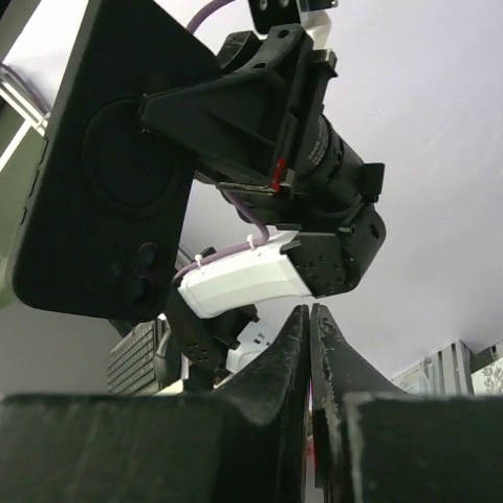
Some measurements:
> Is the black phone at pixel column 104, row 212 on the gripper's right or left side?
The answer is left.
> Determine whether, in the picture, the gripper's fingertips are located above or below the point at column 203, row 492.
In the picture, the gripper's fingertips are above the point at column 203, row 492.
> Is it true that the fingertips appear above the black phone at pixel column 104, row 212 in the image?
No.
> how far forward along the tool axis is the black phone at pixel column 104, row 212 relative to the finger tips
That'd be 6.4 centimeters.
